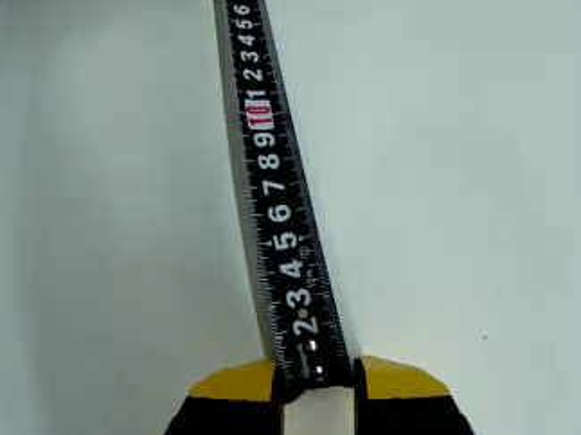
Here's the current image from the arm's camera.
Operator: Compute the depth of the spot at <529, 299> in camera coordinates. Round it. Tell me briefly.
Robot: The depth is 0.13 m.
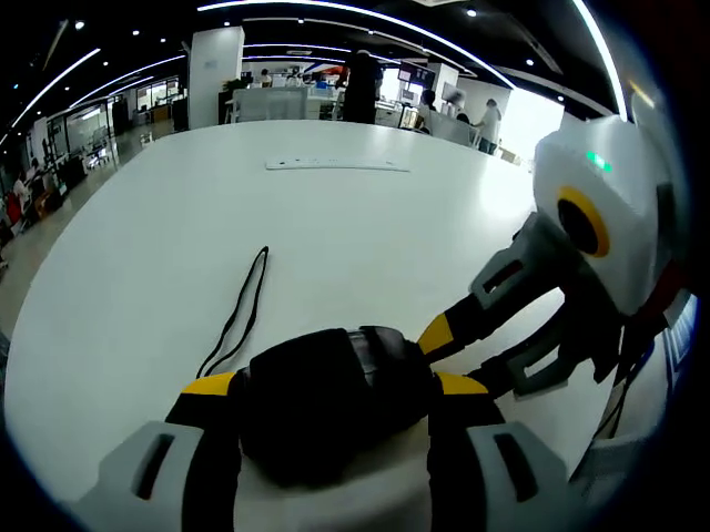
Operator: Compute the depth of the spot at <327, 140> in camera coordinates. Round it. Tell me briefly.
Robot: The depth is 0.56 m.
